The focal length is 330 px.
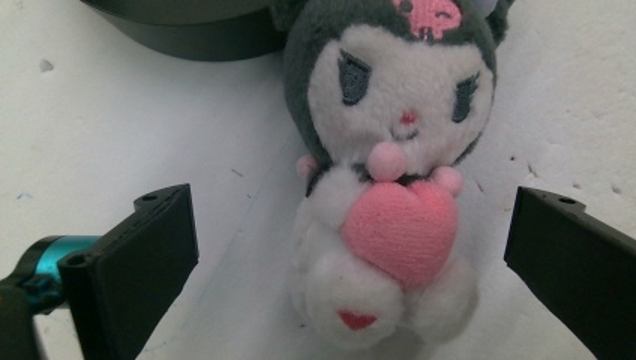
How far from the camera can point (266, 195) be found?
0.428 ft

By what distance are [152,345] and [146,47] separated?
0.407 ft

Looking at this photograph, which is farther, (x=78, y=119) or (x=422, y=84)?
(x=78, y=119)

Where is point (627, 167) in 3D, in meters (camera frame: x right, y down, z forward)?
(0.115, -0.005, 0.121)

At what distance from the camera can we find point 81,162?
0.452 ft

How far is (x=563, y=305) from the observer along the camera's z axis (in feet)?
0.239

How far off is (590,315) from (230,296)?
0.111 meters

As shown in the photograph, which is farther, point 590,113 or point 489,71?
point 590,113

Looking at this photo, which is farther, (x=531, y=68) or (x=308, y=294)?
(x=531, y=68)

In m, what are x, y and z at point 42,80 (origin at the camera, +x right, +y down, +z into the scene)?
(-0.121, -0.044, 0.142)

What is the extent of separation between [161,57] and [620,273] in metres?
0.162

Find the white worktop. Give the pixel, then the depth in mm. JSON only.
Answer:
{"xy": [113, 126], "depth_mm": 138}

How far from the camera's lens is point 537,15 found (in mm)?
128

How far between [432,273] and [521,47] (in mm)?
105

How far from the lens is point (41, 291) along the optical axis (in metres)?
0.060

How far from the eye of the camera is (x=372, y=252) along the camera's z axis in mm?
73

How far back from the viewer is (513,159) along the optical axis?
124 millimetres

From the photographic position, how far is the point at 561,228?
73mm
